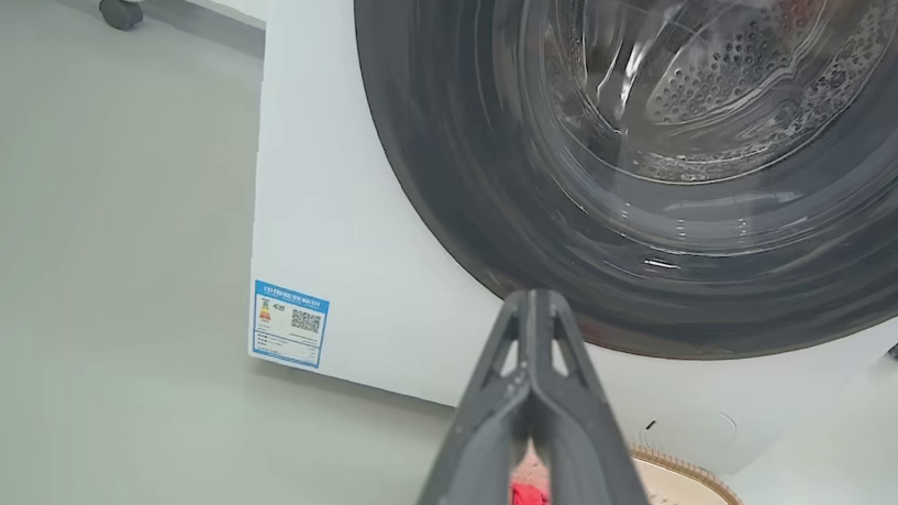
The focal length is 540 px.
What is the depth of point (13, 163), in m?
0.646
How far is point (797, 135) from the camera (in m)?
0.419
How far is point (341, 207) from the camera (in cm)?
42.1
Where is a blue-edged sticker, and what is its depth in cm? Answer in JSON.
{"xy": [288, 311], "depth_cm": 50.7}
